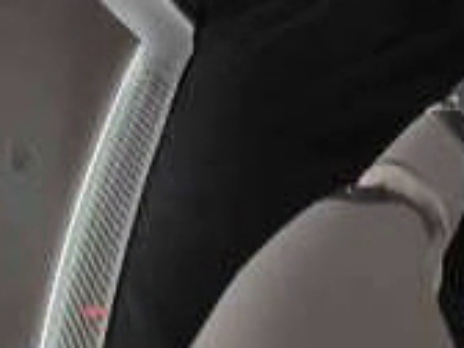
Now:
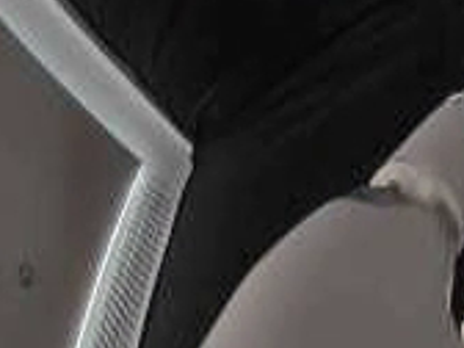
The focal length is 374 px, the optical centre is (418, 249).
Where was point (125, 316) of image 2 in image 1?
[120, 197]
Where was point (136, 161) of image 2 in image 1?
[135, 40]
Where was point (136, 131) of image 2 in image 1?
[136, 8]
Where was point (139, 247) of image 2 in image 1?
[135, 128]
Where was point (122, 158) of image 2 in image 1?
[121, 37]
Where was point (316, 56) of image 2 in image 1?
out of view
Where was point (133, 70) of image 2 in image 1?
out of view
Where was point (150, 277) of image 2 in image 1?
[145, 159]
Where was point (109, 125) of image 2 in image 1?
[108, 3]
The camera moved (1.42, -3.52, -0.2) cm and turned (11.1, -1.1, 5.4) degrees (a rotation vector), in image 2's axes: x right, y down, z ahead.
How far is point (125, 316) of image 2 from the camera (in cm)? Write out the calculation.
Same point in image 1: (120, 197)
Lens distortion: too large to triangulate
Depth by eye ≈ 144.8 cm
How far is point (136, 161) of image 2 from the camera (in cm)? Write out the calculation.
Same point in image 1: (135, 40)
Lens distortion: too large to triangulate
Depth by eye ≈ 154.9 cm
